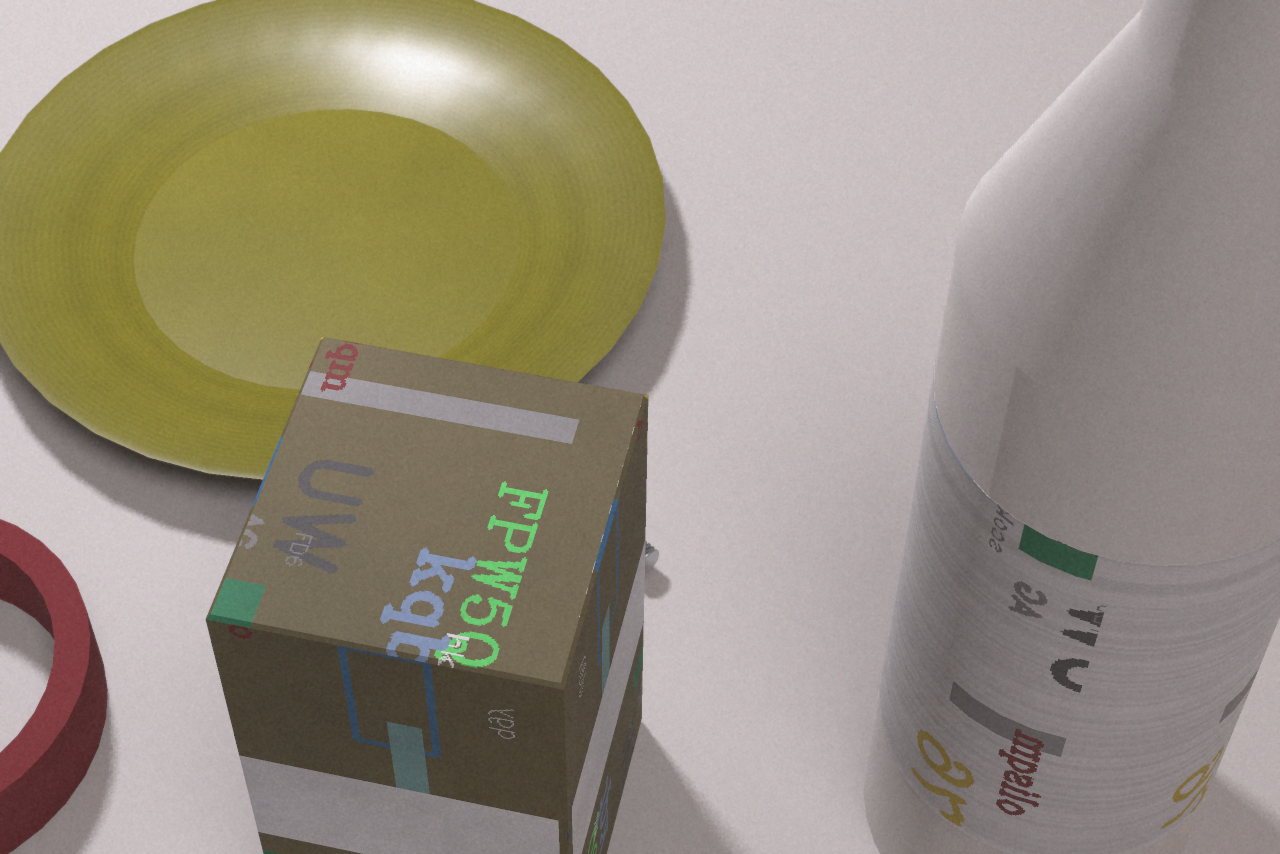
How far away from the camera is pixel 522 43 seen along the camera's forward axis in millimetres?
679

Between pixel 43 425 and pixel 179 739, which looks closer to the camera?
pixel 179 739

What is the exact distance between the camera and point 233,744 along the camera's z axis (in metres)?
0.55

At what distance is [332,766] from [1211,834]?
213 millimetres

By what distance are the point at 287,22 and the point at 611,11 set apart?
0.331 feet

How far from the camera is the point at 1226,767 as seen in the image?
54.6 centimetres

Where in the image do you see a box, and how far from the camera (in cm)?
(439, 611), 42.2 cm

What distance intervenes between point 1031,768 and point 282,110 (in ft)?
1.08

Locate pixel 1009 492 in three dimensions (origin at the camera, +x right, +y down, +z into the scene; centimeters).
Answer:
(6.5, 1.2, 40.2)

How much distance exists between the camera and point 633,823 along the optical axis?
1.756 ft

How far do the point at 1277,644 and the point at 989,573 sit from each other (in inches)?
6.93

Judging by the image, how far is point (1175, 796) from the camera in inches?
18.63

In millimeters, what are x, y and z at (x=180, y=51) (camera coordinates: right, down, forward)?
(-136, -111, 678)

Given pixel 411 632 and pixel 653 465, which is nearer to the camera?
pixel 411 632

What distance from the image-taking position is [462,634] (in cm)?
41.9

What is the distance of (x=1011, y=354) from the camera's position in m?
0.38

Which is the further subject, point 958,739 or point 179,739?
point 179,739

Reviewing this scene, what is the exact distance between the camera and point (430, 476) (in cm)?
44.1
